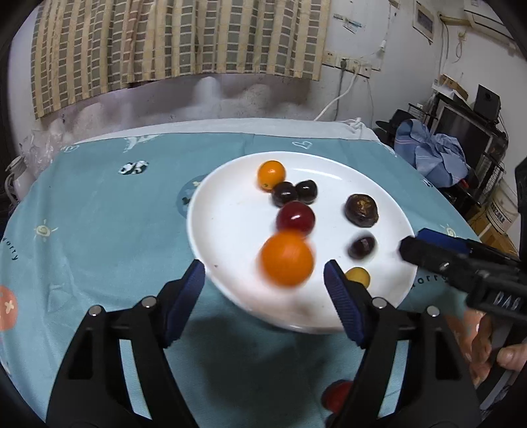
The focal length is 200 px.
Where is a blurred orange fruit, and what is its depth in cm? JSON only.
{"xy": [287, 258], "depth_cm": 15.2}
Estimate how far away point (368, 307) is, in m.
0.07
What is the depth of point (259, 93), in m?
0.86
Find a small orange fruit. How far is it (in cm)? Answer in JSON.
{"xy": [271, 174], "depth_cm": 24.8}
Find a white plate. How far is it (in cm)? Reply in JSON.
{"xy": [231, 214], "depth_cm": 22.7}
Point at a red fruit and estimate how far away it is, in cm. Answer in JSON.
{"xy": [295, 219], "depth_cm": 18.9}
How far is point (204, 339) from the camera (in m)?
0.13
